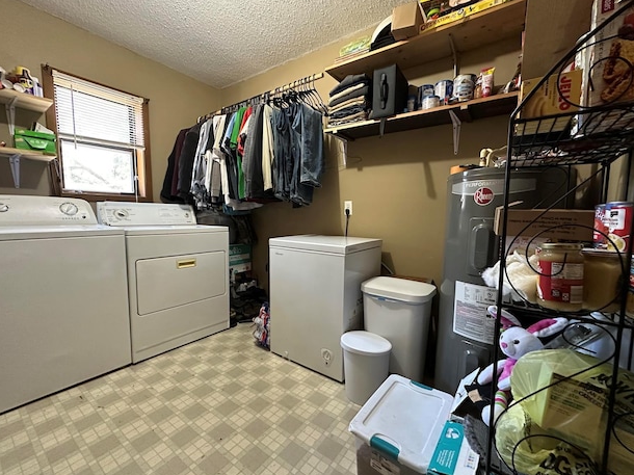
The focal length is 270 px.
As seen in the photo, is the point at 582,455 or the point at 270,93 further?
the point at 270,93

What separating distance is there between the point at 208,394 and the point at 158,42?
274 centimetres

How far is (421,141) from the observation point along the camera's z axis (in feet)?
6.24

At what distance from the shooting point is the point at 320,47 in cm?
234

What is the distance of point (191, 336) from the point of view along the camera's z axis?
2219mm

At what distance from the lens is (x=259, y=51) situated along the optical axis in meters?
2.42

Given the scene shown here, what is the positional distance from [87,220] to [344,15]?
2384 millimetres

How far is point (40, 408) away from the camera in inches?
57.5

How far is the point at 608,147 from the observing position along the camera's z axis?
658 millimetres

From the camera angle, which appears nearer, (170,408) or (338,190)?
(170,408)

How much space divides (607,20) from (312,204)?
213 centimetres

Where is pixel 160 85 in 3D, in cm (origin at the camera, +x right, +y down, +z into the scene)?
(-151, -147, 270)

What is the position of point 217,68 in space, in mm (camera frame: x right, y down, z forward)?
(-971, -1665, 2735)

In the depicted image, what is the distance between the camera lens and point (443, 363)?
56.2 inches

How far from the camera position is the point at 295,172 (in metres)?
2.08

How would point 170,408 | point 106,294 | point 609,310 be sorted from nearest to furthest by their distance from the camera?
point 609,310, point 170,408, point 106,294

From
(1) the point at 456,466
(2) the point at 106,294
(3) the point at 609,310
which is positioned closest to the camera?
(3) the point at 609,310

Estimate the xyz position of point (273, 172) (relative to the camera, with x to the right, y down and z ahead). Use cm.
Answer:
(-33, -50, 211)

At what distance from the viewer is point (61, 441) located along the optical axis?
1.25 meters

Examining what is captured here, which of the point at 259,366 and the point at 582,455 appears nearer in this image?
the point at 582,455

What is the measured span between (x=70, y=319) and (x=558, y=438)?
7.22 ft

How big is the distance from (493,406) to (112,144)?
10.3 ft

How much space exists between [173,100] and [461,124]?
268 centimetres
